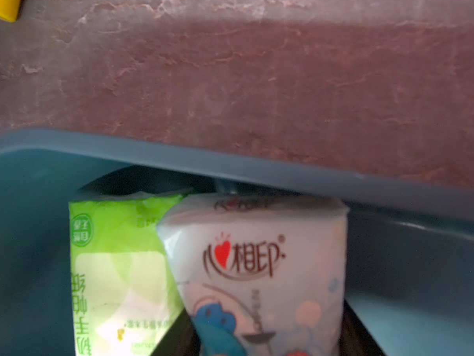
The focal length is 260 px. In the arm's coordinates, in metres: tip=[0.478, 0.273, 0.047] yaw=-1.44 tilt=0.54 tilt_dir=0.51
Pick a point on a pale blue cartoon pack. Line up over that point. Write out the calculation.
Pale blue cartoon pack: pixel (258, 279)
Where the gripper would land: (264, 313)
Offset right in the image: about 0.005 m, after correcting for the viewing angle (in raw pixels, the point is left of the landing spot)
Offset up in the image: about 0.022 m
Image right, in the arm's axes = (cos(yaw), sin(yaw)) = (cos(-1.44), sin(-1.44)) = (0.130, -0.991)
Image up, in the arm's axes = (-sin(yaw), cos(yaw)) = (0.991, 0.130)
Move = offset right * image right + offset up * image up = 0.005 * (0.130, -0.991) + 0.022 * (0.991, 0.130) = (0.022, -0.002) m
New position = tip + move = (0.478, 0.273) + (0.022, -0.002) = (0.500, 0.271) m
Length of the move = sqrt(0.022^2 + (-0.002)^2) = 0.022 m
Lined up before the move (within 0.02 m)? 0.022 >= 0.02, so no
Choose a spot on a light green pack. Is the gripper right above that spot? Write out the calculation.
Light green pack: pixel (111, 279)
Where the gripper would land: (264, 313)
Offset right in the image: about -0.059 m
Offset up in the image: about 0.008 m
Image right, in the arm's axes = (cos(yaw), sin(yaw)) = (cos(-1.44), sin(-1.44)) = (0.130, -0.991)
Image up, in the arm's axes = (-sin(yaw), cos(yaw)) = (0.991, 0.130)
Move = offset right * image right + offset up * image up = -0.059 * (0.130, -0.991) + 0.008 * (0.991, 0.130) = (0.000, 0.060) m
New position = tip + move = (0.478, 0.273) + (0.000, 0.060) = (0.478, 0.333) m
Length of the move = sqrt(0.000^2 + 0.060^2) = 0.060 m
Lined up (within 0.02 m)? 0.060 >= 0.02, so no
